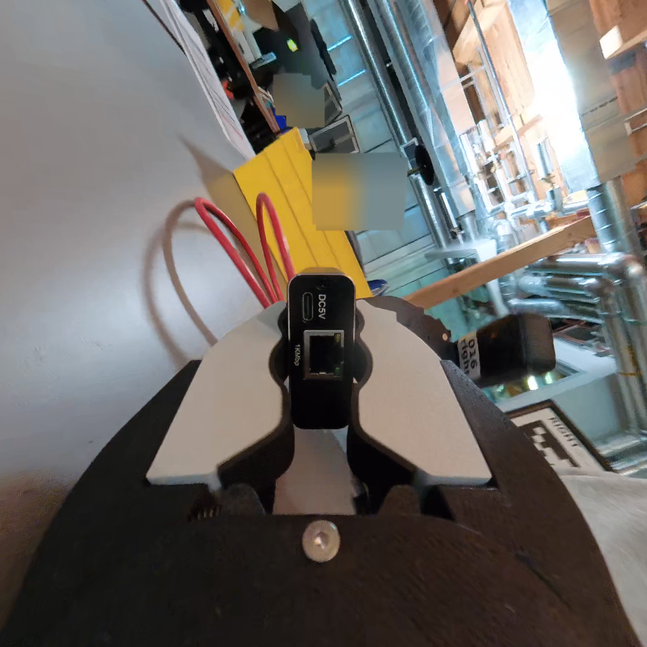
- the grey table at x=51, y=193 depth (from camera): 5 in
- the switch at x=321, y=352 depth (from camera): 4 in
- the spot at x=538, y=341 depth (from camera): 8 in
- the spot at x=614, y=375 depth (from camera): 109 in
